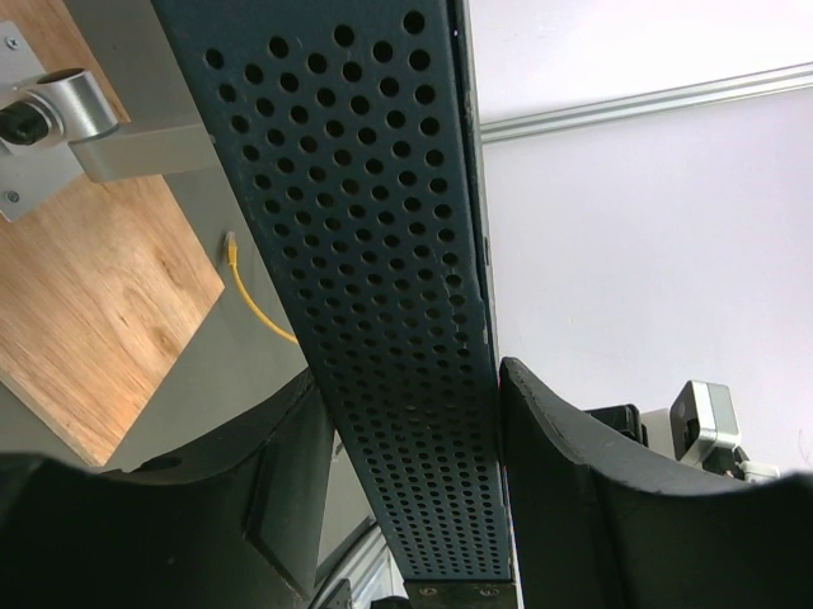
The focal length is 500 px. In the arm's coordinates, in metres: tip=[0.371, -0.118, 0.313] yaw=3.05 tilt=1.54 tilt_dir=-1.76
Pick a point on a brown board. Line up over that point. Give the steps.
Brown board: pixel (111, 284)
Where the gripper would land: left of the picture
Gap right in the picture ≈ 0.098 m
Gap up in the picture ≈ 0.161 m
Picture right, in the arm's axes = (cos(yaw), sin(yaw)) = (cos(3.05), sin(3.05)) = (-0.996, 0.091)
Picture up, in the arm's axes = (-sin(yaw), cos(yaw)) = (-0.091, -0.996)
Move = gap right × picture right + gap up × picture up = 0.098 × (-0.996, 0.091) + 0.161 × (-0.091, -0.996) = (-0.112, -0.151) m
Target = tip + move = (0.371, -0.118) + (-0.112, -0.151) = (0.259, -0.269) m
Distance to move = √((-0.112)² + (-0.151)²) = 0.188 m
Lined up already (within 0.02 m)? 0.188 ≥ 0.02, so no
